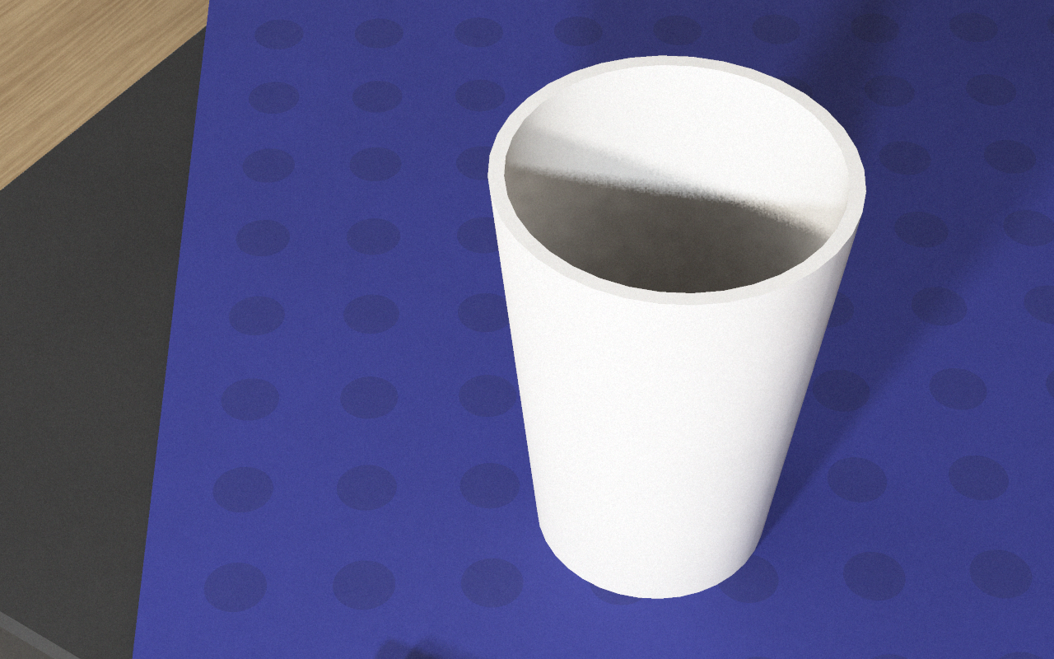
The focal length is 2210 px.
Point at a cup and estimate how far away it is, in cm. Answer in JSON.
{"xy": [659, 372], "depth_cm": 40.0}
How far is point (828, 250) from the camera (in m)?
0.395
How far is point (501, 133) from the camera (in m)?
0.417
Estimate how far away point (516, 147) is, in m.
0.419
